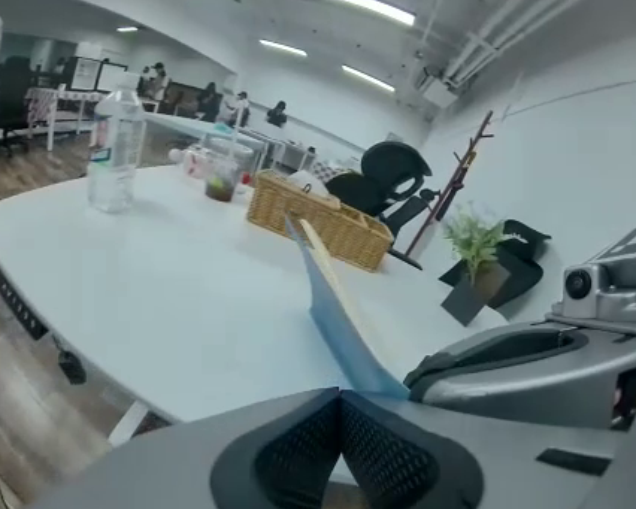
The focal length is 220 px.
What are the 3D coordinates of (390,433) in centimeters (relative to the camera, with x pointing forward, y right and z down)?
(5.6, 2.2, 5.7)

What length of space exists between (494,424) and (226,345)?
0.681 ft

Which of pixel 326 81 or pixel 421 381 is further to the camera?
pixel 326 81

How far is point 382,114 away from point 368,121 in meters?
0.408

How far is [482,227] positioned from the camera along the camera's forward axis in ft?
1.356

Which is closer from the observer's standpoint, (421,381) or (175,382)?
(421,381)

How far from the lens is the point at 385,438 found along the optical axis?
0.190 feet

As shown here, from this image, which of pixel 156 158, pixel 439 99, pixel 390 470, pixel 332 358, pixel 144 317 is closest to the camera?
pixel 390 470

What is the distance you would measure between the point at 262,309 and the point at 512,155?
2054 millimetres

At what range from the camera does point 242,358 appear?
0.189 m

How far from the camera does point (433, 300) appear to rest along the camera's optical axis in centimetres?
49.3

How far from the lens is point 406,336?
0.323 m

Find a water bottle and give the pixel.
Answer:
(114, 152)

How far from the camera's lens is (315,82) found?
4804 mm

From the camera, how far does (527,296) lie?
75.0 centimetres

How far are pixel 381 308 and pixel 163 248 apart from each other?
34.3 centimetres

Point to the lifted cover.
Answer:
[333, 317]

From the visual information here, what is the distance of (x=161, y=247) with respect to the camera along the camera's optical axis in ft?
0.888

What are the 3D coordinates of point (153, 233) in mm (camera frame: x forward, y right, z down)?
(284, -232, -32)
